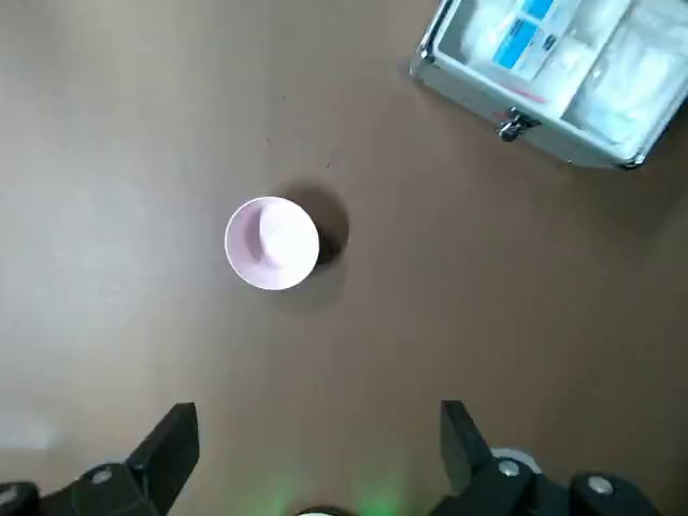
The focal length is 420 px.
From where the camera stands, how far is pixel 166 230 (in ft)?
1.861

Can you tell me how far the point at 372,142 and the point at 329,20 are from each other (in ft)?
0.496

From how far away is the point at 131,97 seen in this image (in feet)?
1.724

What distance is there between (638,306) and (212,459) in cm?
66.9

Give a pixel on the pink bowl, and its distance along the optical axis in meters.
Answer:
(270, 243), 0.565 meters

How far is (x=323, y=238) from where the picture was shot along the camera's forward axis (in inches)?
22.14

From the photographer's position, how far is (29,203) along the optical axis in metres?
0.565

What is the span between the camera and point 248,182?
548 mm

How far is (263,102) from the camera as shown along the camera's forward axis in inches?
20.54

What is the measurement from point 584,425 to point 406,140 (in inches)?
19.44

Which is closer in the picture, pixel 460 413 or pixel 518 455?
pixel 460 413

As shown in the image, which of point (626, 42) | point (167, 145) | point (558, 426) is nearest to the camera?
point (626, 42)

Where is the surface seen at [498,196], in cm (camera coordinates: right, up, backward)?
(19.8, 8.3, -53.9)

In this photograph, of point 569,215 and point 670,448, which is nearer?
point 569,215

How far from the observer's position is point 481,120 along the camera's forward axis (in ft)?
1.698

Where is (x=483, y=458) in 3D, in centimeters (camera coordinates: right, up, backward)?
(3.4, -5.0, -10.3)

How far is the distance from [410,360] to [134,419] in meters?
0.435

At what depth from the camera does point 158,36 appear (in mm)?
507
